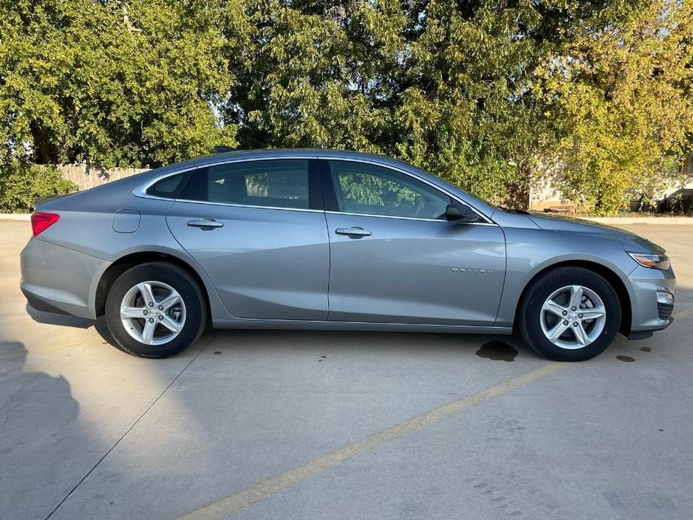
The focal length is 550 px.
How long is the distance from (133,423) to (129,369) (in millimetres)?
965

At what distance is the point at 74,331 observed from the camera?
5086 millimetres

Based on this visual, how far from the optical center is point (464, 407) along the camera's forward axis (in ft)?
11.6

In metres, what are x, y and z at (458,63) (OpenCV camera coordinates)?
(2.55, -4.46, 12.54)

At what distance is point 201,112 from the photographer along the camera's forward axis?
48.2 ft

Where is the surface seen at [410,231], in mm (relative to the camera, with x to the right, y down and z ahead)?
(483, -213, 4195)

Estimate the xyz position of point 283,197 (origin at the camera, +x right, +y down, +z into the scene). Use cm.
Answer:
(-49, -49, 434)

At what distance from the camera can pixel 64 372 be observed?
409 centimetres

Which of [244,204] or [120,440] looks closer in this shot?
[120,440]

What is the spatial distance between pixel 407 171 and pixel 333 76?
9.66m

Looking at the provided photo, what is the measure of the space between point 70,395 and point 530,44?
1255 cm

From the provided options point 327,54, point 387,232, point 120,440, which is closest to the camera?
point 120,440

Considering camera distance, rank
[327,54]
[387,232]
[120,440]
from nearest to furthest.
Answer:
[120,440] < [387,232] < [327,54]

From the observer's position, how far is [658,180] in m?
16.3

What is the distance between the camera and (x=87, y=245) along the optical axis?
4234 mm

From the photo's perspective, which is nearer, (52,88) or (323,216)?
(323,216)

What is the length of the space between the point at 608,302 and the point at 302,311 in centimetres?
235

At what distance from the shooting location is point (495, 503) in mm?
2545

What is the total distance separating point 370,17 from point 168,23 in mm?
5631

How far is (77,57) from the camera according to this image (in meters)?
13.3

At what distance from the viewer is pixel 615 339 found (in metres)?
4.97

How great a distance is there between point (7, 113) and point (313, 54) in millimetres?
8057
